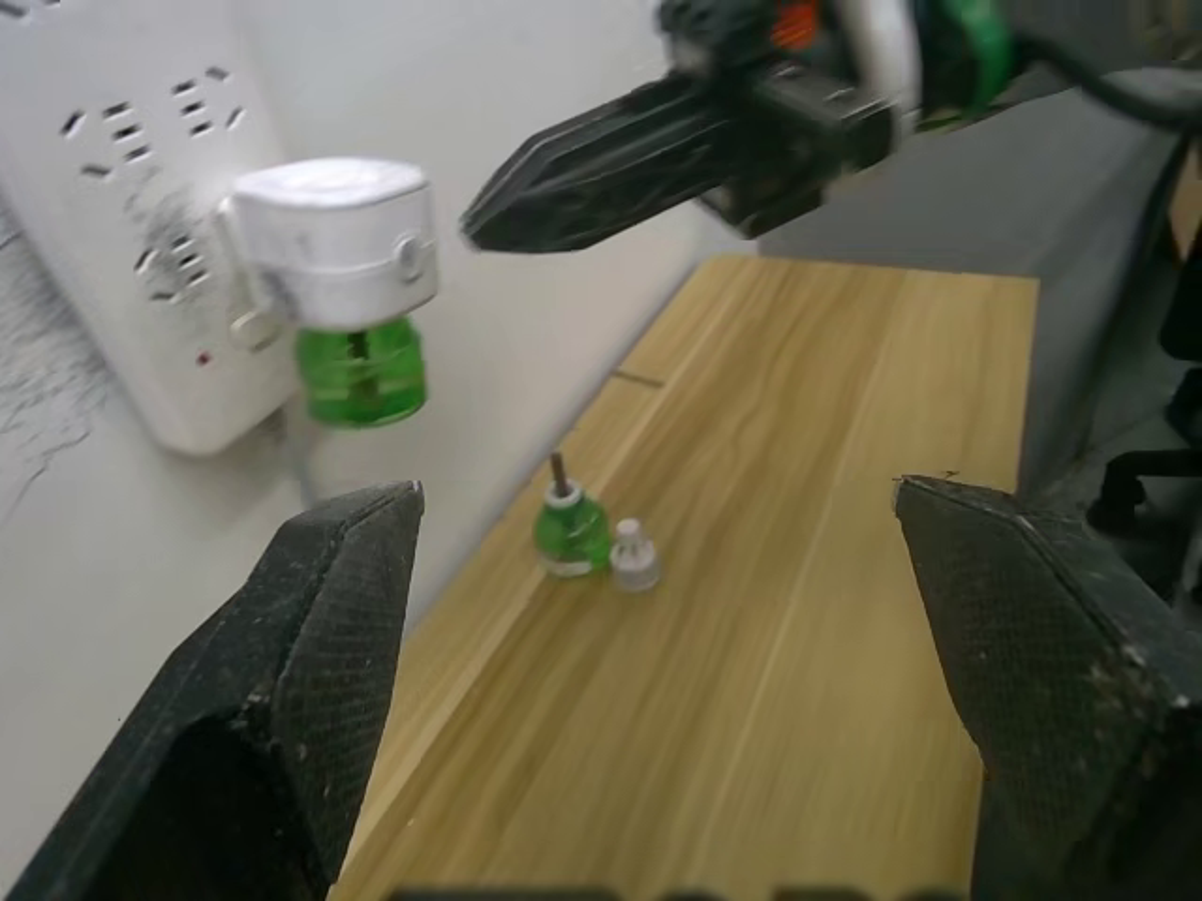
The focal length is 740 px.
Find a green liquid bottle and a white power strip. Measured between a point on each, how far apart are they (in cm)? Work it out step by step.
Green liquid bottle: pixel (365, 376), depth ≈ 25.3 cm
White power strip: pixel (136, 117), depth ≈ 21.9 cm
Difference in the image plane ≈ 9.4 cm
Depth difference = 25.3 - 21.9 = 3.4 cm
Distance = √(difference in the image plane² + depth difference²) = √(9.4² + 3.4²) = 10.0 cm
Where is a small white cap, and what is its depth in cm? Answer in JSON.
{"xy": [631, 558], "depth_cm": 41.7}
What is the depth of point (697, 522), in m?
0.448
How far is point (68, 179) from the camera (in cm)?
20.6
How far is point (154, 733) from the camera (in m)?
0.057
